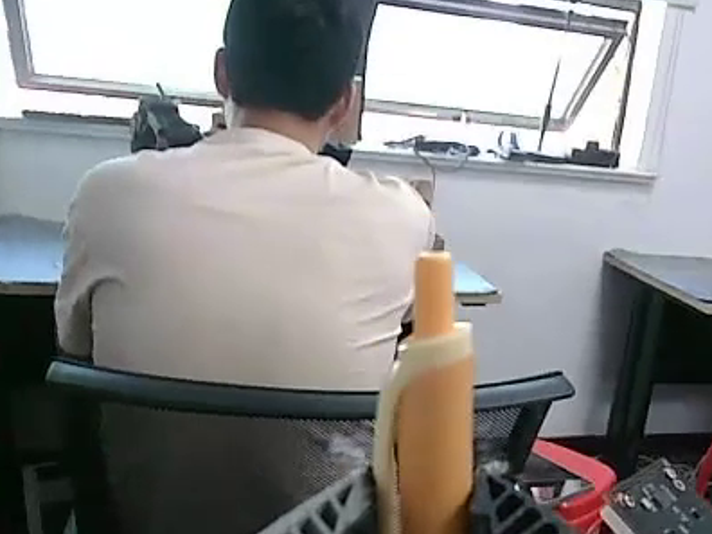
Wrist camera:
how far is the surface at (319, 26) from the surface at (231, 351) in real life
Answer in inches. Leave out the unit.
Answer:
15.4
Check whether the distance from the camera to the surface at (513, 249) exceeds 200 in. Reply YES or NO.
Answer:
NO
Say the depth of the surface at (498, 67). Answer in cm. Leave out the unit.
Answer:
248.1
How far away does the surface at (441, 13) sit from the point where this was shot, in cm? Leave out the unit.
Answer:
241.4
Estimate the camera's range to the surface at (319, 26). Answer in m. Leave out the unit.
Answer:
0.986
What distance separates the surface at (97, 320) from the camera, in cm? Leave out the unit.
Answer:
98.9
